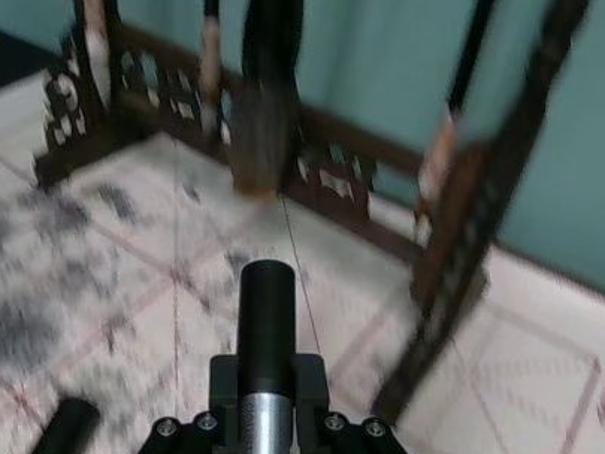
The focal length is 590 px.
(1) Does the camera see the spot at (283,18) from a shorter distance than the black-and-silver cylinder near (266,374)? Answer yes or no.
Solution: no
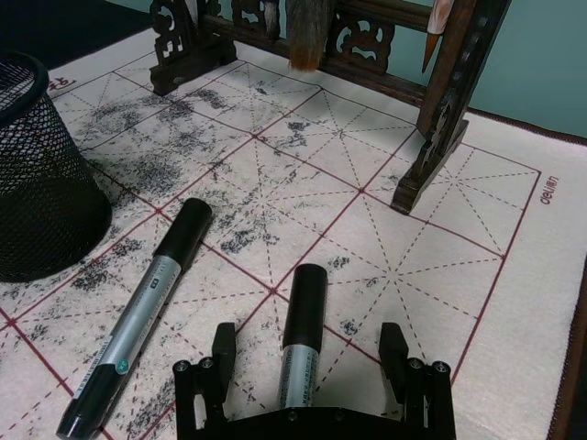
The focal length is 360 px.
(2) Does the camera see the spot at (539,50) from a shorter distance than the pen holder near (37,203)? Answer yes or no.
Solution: no
